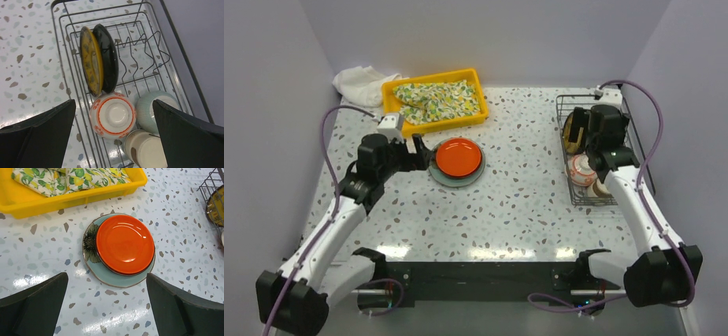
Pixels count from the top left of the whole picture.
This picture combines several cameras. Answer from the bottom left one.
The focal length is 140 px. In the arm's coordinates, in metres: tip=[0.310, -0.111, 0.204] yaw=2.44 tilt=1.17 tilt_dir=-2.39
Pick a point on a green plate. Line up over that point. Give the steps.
Green plate: pixel (92, 262)
Where the gripper would land: (88, 287)
Error right in the image ≈ 0.005 m
Error up in the image ≈ 0.056 m
Image right, in the arm's axes = (cos(yaw), sin(yaw)) = (cos(2.44), sin(2.44)) = (-0.764, 0.645)
Image up, in the arm's axes = (-sin(yaw), cos(yaw)) = (-0.645, -0.764)
Move = error right × image right + error up × image up = 0.005 × (-0.764, 0.645) + 0.056 × (-0.645, -0.764) = (-0.040, -0.040) m
Target = tip + move = (0.310, -0.111) + (-0.040, -0.040) = (0.270, -0.151) m
Length of the move = √((-0.040)² + (-0.040)²) = 0.057 m
Lined up before moving (within 0.02 m)? 0.057 ≥ 0.02, so no
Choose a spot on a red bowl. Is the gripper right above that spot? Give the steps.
Red bowl: pixel (125, 245)
Where the gripper would land: (88, 287)
Error right in the image ≈ 0.084 m
Error up in the image ≈ 0.104 m
Image right, in the arm's axes = (cos(yaw), sin(yaw)) = (cos(2.44), sin(2.44)) = (-0.764, 0.645)
Image up, in the arm's axes = (-sin(yaw), cos(yaw)) = (-0.645, -0.764)
Move = error right × image right + error up × image up = 0.084 × (-0.764, 0.645) + 0.104 × (-0.645, -0.764) = (-0.131, -0.025) m
Target = tip + move = (0.310, -0.111) + (-0.131, -0.025) = (0.179, -0.136) m
Length of the move = √((-0.131)² + (-0.025)²) = 0.133 m
Lined up (within 0.02 m)? 0.133 ≥ 0.02, so no
